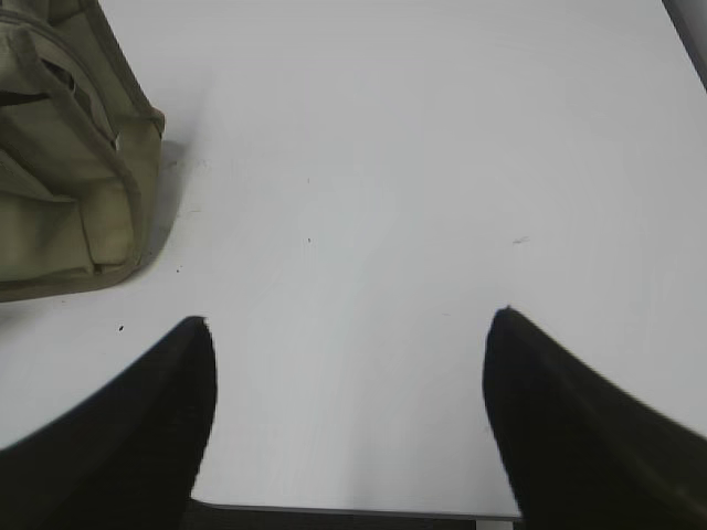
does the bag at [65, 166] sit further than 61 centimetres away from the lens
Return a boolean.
False
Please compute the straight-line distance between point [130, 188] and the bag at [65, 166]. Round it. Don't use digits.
Four centimetres
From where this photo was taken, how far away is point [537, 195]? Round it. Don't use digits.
Forty-two centimetres
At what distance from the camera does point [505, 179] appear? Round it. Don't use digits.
Forty-four centimetres
